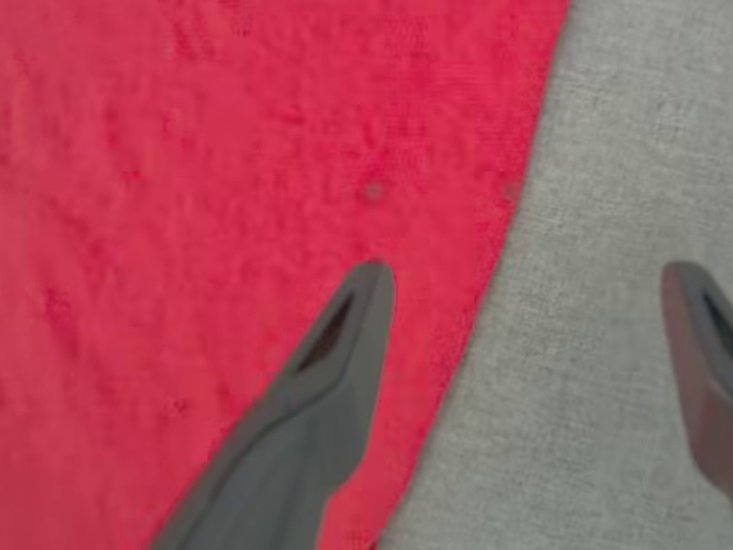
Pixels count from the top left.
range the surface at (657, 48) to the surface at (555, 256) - 7.6 centimeters
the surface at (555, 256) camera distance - 20.2 centimeters
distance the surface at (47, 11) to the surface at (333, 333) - 20.3 centimeters
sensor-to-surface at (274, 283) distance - 21.9 centimeters
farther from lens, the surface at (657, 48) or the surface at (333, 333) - the surface at (657, 48)
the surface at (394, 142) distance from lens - 21.5 centimeters
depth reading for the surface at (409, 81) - 21.6 centimeters
